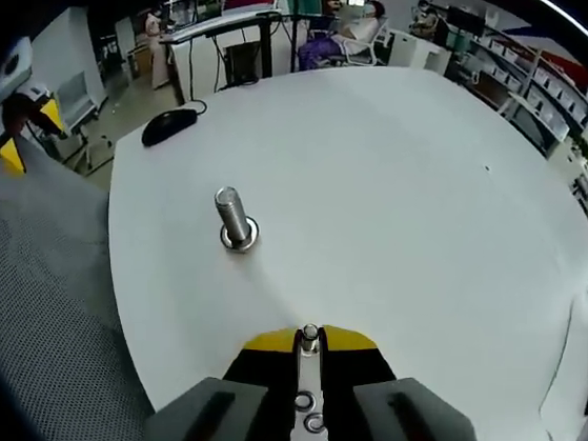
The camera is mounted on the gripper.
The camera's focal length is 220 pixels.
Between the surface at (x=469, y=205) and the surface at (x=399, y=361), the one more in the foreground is the surface at (x=399, y=361).
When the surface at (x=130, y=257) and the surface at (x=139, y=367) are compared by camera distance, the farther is the surface at (x=130, y=257).
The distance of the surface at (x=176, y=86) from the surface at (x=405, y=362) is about 391.9cm.
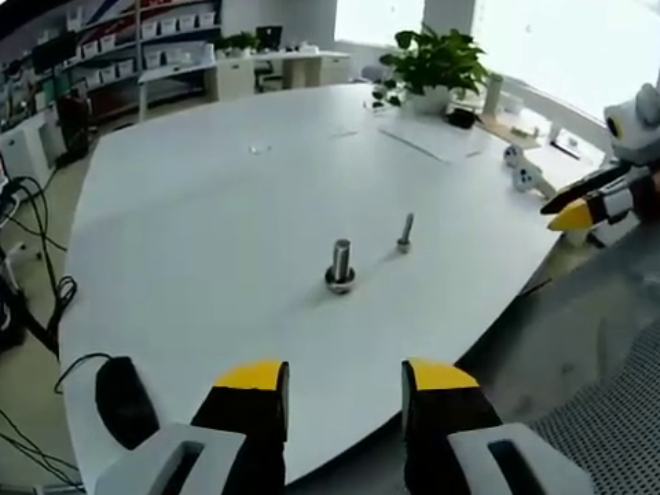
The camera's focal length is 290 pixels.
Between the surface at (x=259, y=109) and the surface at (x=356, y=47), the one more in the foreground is the surface at (x=259, y=109).
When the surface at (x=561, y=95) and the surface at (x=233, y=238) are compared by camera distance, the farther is the surface at (x=561, y=95).
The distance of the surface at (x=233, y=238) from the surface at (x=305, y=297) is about 15.4cm.
